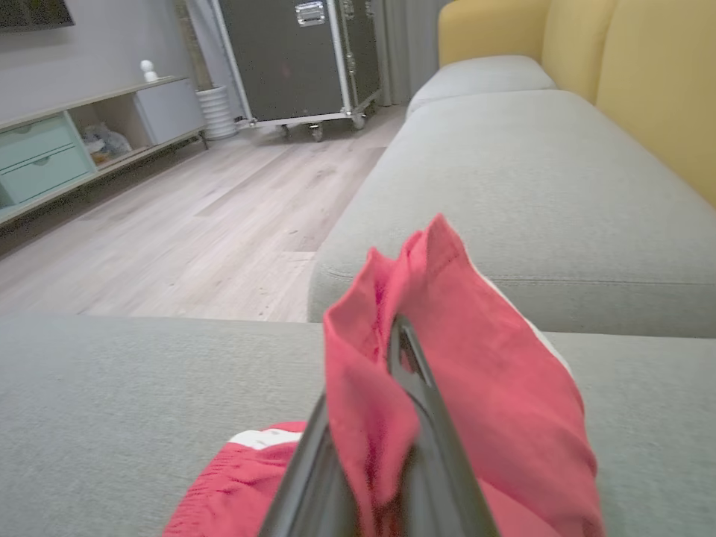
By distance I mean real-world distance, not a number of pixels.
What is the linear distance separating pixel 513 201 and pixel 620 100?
73.0 cm

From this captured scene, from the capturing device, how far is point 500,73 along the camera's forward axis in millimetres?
1604

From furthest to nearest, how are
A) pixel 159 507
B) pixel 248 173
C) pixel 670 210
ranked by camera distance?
pixel 248 173
pixel 670 210
pixel 159 507

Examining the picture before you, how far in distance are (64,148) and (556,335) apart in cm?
231.5

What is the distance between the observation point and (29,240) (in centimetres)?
177.4

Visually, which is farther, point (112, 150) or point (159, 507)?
point (112, 150)

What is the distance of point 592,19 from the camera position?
3.847 ft

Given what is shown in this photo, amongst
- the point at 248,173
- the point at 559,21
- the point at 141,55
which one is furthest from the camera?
the point at 141,55

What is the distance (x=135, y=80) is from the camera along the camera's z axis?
257.4 cm

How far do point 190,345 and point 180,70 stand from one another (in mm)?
3245

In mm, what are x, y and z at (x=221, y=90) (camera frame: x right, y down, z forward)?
(-1019, -1321, 2888)

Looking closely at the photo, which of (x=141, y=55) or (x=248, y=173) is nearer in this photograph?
(x=248, y=173)

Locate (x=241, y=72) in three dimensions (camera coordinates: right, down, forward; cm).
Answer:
(-71.5, -119.8, 238.0)

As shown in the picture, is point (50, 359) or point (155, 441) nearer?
point (155, 441)

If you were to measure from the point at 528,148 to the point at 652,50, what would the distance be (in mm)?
422

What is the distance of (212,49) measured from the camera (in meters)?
3.06

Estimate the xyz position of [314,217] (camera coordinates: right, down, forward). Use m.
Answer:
(-0.171, -0.197, 1.470)

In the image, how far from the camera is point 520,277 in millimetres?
414

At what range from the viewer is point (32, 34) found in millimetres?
2002

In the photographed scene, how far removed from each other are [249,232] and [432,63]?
2385mm

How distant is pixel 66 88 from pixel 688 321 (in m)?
2.89

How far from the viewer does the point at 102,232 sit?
1.70m

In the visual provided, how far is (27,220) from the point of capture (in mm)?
2046
